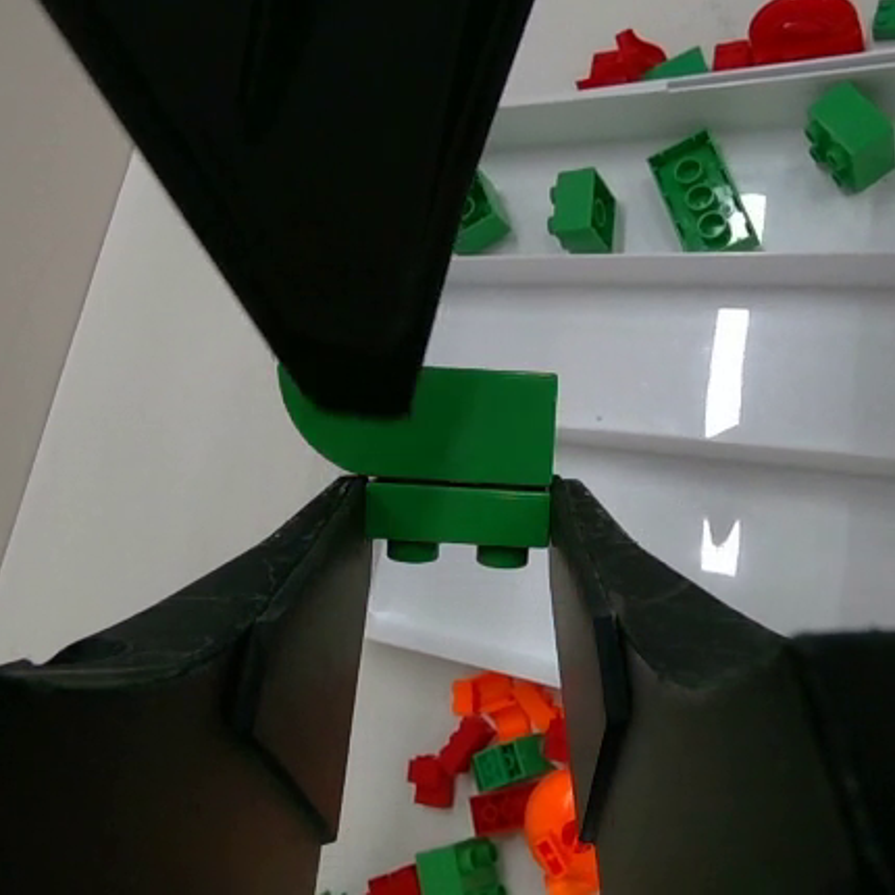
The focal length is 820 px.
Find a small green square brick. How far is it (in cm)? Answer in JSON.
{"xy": [486, 223], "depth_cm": 41.6}
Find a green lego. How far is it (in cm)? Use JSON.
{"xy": [850, 134], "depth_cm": 32.7}
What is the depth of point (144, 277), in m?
0.584
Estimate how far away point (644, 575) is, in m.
0.096
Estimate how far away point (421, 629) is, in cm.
39.2
